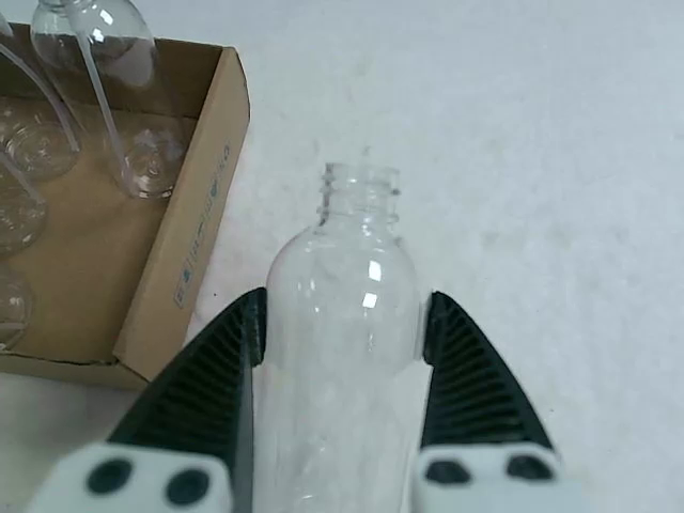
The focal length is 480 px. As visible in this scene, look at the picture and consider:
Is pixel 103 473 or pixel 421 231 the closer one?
pixel 103 473

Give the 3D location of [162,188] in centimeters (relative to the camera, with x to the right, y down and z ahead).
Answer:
(-10.4, -3.7, 26.5)

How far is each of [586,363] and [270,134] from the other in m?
0.212

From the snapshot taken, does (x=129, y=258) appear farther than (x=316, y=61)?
No

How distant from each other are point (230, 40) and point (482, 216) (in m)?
0.212

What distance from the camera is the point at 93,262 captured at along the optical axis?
9.64 inches

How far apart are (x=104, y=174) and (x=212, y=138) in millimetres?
87

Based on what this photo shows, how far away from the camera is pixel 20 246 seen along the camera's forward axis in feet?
0.811

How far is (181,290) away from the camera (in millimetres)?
213

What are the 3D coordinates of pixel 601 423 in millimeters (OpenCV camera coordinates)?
(110, 74, 215)

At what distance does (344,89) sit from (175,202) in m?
0.157

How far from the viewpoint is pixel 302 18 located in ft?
1.129

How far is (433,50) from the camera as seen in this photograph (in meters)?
0.332

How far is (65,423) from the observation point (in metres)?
0.207

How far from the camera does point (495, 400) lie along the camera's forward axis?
0.097 metres

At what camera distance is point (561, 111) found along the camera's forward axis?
31.0cm

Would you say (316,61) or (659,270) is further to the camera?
(316,61)
